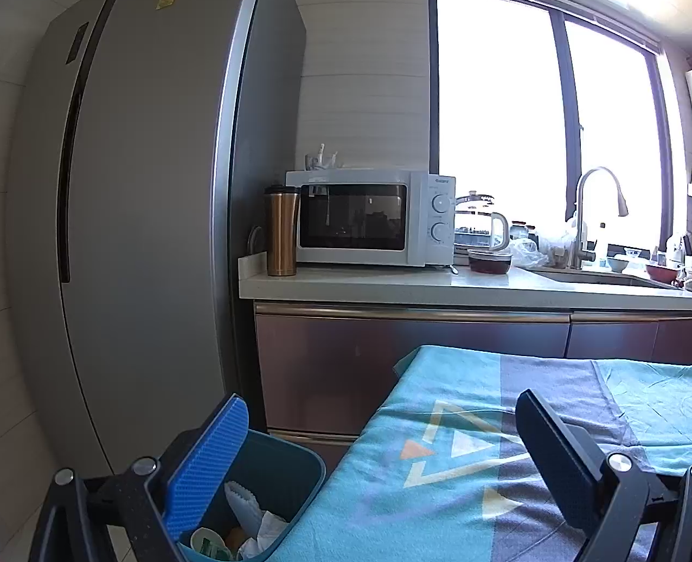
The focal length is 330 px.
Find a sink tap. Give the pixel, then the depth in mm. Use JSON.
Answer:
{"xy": [579, 219], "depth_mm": 1061}

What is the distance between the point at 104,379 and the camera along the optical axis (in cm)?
67.4

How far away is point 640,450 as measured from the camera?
0.208 m

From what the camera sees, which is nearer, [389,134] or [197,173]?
[197,173]

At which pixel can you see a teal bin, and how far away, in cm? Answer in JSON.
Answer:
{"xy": [305, 455], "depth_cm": 34.4}

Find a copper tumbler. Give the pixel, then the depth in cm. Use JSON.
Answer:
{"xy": [281, 230], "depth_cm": 73.0}

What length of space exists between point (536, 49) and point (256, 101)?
1366mm

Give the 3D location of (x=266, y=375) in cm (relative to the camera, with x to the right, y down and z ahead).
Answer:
(-18.6, 21.3, 73.0)

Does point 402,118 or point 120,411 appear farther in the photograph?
point 402,118

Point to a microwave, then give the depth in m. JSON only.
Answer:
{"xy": [367, 219], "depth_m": 0.843}

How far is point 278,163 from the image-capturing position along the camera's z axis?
3.236 ft

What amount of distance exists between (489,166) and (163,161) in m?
1.213

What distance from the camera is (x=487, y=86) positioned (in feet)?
3.937

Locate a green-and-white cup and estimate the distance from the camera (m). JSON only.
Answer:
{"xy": [210, 542], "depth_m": 0.304}

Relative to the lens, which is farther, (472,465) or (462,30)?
(462,30)

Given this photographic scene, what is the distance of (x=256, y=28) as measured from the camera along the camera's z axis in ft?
2.038

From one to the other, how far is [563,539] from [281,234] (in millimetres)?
716

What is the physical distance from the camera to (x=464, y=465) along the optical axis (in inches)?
9.72

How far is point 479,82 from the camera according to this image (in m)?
1.201

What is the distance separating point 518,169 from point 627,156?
716 mm

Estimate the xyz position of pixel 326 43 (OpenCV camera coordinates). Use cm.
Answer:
(-10.5, -96.6, 110.5)

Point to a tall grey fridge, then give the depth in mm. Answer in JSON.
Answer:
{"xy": [151, 219], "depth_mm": 594}

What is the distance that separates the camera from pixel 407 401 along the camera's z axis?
1.175 ft
